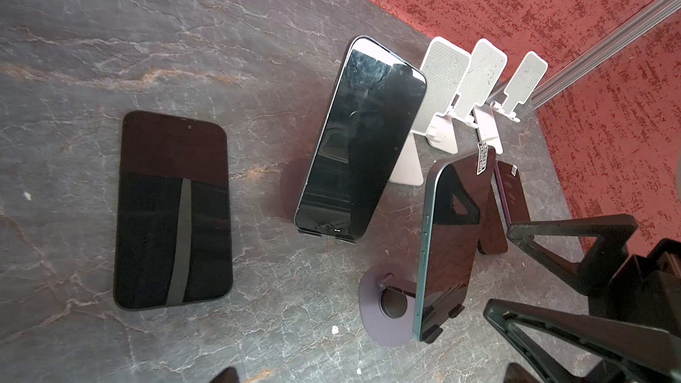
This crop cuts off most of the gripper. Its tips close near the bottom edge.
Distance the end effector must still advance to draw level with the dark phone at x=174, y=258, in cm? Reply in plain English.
Along the tool axis, the dark phone at x=174, y=258 sits beyond the tool tip by 11.0 centimeters.

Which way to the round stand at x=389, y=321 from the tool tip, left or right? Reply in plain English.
Compared with the jaws, the round stand at x=389, y=321 is off to the right.

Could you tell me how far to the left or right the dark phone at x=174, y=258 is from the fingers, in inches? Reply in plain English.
The horizontal offset in the image from the tool tip to the dark phone at x=174, y=258 is 5.8 inches left.

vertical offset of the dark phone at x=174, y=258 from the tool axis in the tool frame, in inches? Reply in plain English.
The up/down offset of the dark phone at x=174, y=258 from the tool axis, in the gripper's own frame, is 0.8 inches down.

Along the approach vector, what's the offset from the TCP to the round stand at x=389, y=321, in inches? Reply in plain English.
The gripper's remaining advance to be level with the round stand at x=389, y=321 is 6.1 inches.

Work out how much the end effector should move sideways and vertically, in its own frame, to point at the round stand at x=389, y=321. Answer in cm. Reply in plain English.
The in-plane displacement from the gripper axis to the round stand at x=389, y=321 amounts to 2.1 centimeters right and 12.6 centimeters down.

